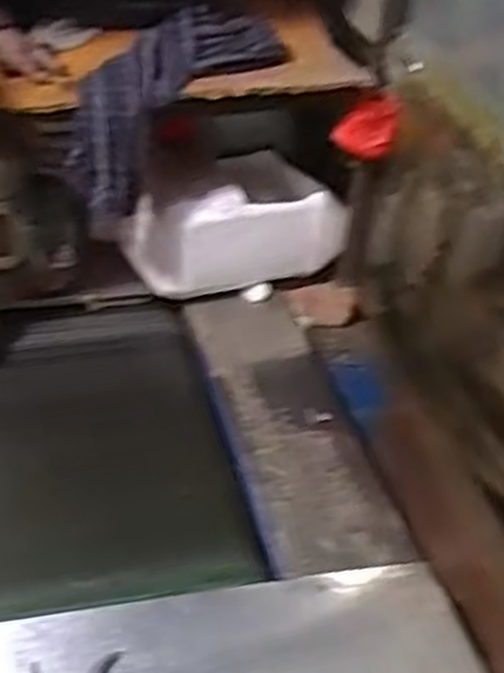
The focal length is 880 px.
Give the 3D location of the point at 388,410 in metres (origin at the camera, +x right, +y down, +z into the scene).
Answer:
(0.162, 0.090, 1.053)

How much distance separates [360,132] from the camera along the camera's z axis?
1.023 meters

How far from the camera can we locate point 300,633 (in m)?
0.712

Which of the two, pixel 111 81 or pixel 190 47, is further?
pixel 190 47

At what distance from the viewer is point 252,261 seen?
1.116 m

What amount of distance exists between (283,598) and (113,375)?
37.9 centimetres

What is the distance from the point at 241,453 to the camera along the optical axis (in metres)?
0.897

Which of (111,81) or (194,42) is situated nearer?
(111,81)

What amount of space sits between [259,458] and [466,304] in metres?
0.335

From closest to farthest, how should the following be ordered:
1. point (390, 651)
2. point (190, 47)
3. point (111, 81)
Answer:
point (390, 651) → point (111, 81) → point (190, 47)

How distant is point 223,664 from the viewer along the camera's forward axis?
68.5 cm

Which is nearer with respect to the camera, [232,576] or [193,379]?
[232,576]

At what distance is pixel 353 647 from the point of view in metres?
0.710

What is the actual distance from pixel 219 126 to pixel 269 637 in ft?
2.323

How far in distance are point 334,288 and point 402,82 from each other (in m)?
0.300

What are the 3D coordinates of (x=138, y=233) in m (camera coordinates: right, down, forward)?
(-0.149, -0.133, 1.152)

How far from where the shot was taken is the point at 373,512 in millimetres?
844

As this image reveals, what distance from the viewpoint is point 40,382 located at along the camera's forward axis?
0.996m

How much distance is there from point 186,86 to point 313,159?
13.73 inches

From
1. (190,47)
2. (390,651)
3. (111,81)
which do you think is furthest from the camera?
(190,47)

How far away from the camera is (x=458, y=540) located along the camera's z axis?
931 mm

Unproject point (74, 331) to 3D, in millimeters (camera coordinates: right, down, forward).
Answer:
(-219, -5, 1079)

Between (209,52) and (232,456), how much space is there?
0.468 metres
